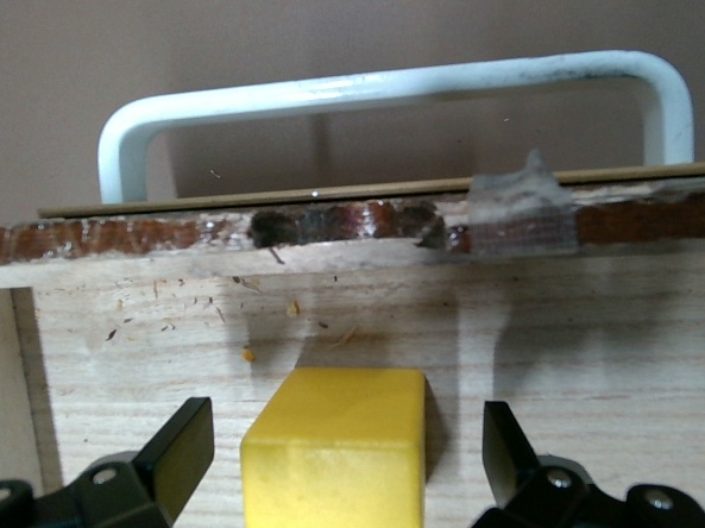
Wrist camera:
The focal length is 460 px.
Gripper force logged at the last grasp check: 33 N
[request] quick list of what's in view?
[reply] Yellow block, white handle, wooden drawer, tape, black gripper fingers
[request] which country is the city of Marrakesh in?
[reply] Marrakesh is in Morocco.
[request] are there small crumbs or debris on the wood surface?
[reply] Yes, scattered bits
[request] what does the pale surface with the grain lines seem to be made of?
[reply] It looks like light-coloured wood.
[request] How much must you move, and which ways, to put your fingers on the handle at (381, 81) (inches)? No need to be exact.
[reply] right: 0 inches; up: 4 inches; back: 1 inch
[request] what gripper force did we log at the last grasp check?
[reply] It was logged at 33 N.
